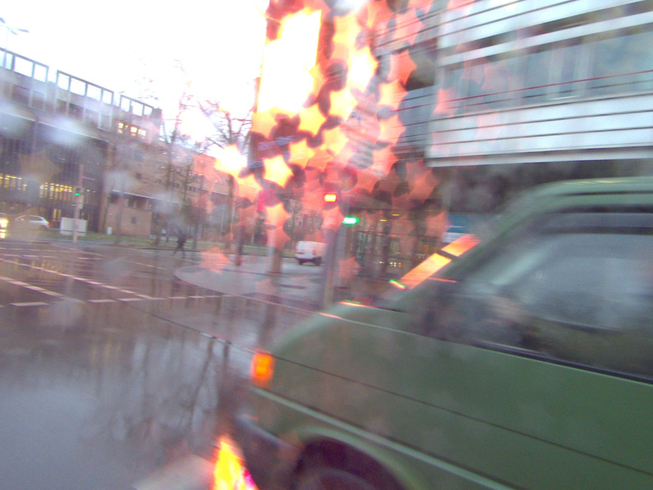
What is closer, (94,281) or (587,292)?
(587,292)

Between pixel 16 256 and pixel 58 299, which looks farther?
pixel 16 256

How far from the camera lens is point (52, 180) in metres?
50.0

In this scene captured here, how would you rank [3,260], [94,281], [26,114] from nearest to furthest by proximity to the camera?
[94,281] → [3,260] → [26,114]

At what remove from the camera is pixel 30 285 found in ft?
29.9

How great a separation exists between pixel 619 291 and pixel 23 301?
8793mm

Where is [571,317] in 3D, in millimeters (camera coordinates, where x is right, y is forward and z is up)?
(810, 1355, -232)

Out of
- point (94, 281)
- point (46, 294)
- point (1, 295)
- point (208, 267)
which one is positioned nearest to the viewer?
point (1, 295)

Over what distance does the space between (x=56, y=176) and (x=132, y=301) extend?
172 ft

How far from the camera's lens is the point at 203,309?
29.8ft

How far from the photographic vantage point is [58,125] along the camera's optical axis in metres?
52.6

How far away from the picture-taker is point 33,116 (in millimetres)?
50170

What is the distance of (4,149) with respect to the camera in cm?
2852

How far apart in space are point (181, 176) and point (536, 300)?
52.4m

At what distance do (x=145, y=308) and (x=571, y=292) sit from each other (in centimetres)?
838

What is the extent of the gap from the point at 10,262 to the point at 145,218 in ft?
178

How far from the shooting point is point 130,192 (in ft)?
200

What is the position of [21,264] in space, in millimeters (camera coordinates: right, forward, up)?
(-9734, 12568, -613)

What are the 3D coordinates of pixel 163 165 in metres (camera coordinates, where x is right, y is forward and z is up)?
(-19.80, 48.30, 9.14)

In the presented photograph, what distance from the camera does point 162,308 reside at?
845cm

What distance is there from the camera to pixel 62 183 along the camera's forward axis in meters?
51.4

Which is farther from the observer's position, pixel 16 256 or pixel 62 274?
pixel 16 256

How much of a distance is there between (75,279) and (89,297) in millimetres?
3033
